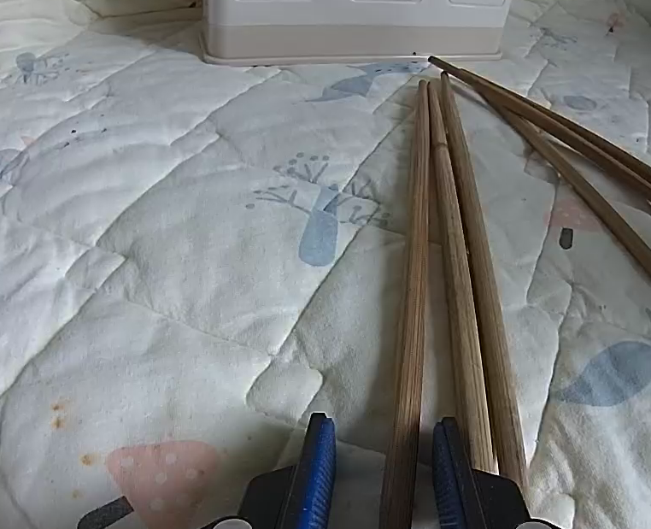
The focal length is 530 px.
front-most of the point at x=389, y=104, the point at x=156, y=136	the point at x=156, y=136
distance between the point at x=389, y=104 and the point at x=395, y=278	4.7 inches
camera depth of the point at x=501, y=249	7.0 inches
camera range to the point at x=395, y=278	6.4 inches
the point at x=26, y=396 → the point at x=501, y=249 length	6.3 inches
